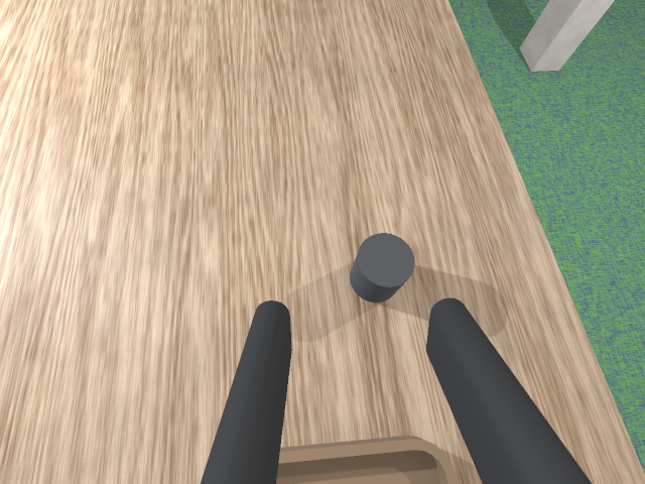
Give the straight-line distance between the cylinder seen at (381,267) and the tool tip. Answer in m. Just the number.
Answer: 0.105
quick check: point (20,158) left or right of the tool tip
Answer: left
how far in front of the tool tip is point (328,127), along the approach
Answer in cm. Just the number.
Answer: 22.2
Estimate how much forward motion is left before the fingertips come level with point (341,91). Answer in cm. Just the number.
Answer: 25.3
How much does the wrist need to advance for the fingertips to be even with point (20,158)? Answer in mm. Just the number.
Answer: 185
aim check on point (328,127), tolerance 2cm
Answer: no
